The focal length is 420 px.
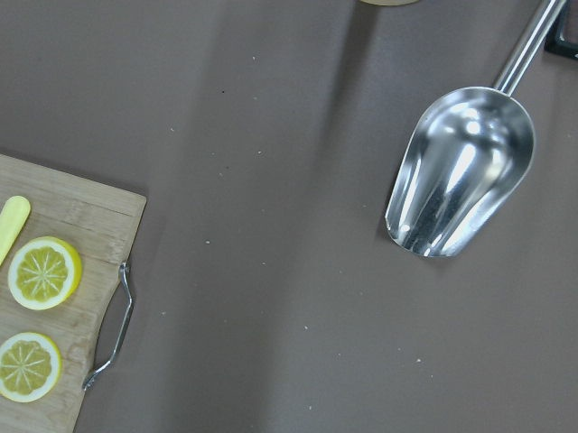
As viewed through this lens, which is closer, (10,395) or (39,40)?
(10,395)

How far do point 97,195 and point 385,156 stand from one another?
0.861 ft

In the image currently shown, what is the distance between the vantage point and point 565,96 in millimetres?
386

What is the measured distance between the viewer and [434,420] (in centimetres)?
36.2

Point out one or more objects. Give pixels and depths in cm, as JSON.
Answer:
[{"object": "metal scoop", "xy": [461, 172], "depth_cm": 36.0}]

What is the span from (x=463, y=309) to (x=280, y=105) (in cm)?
24.9

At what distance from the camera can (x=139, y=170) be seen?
38.9 centimetres

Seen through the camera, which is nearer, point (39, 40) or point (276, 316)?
point (276, 316)

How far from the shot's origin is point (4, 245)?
363 mm

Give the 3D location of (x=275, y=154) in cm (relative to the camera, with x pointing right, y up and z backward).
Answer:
(-1.3, 5.6, -38.8)

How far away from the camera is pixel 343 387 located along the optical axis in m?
0.366

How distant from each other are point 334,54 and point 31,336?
14.57 inches

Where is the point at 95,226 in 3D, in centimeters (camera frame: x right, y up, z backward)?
(-17.2, -1.0, -36.9)

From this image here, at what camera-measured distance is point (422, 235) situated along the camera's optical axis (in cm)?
36.5

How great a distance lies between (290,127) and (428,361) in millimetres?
244

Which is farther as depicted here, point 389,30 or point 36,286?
point 389,30

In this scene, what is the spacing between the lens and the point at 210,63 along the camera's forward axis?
0.398 meters

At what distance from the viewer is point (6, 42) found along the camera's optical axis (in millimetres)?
406
